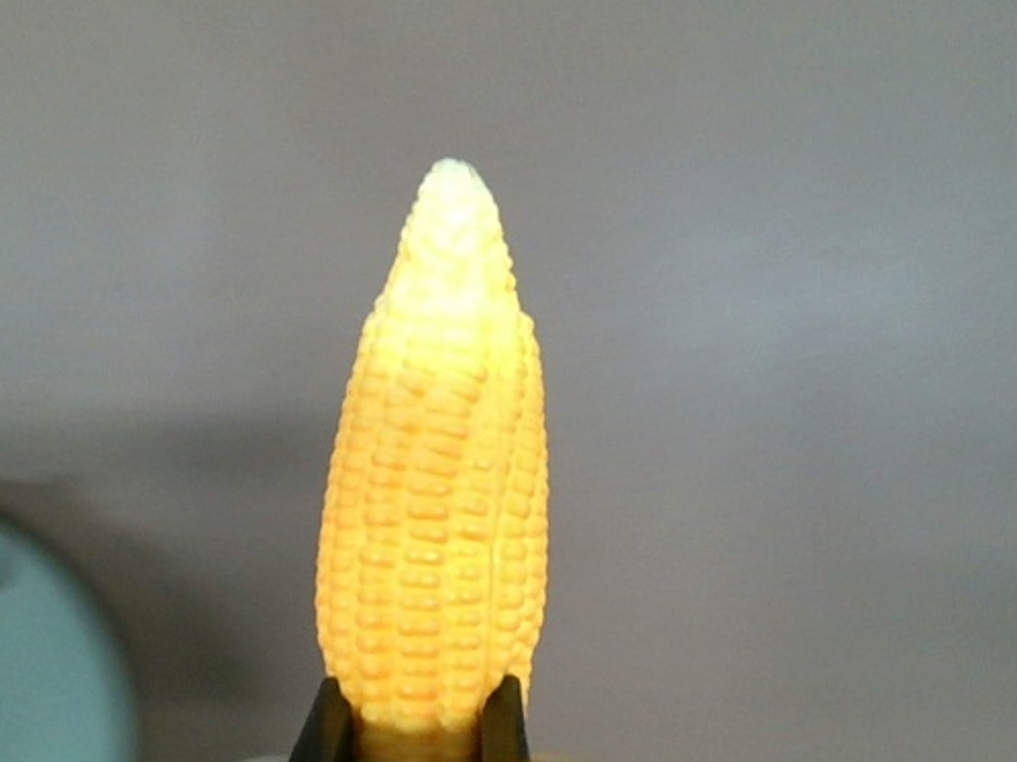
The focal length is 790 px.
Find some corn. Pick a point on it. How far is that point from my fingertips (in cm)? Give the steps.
Where the fingertips would meet: pixel (421, 716), depth ≈ 16.4 cm
Corn: pixel (431, 597), depth ≈ 13.9 cm
Forward = object depth − fingertip depth = 13.9 − 16.4 = -2.5 cm
Right of the fingertips ≈ 0.3 cm
Down from the fingertips ≈ -3.0 cm
Total distance = √(forward² + right² + down²) = √((-2.5)² + 0.3² + (-3.0)²) = 3.9 cm
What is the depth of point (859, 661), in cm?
38.9
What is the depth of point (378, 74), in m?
0.379
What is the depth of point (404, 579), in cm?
13.9
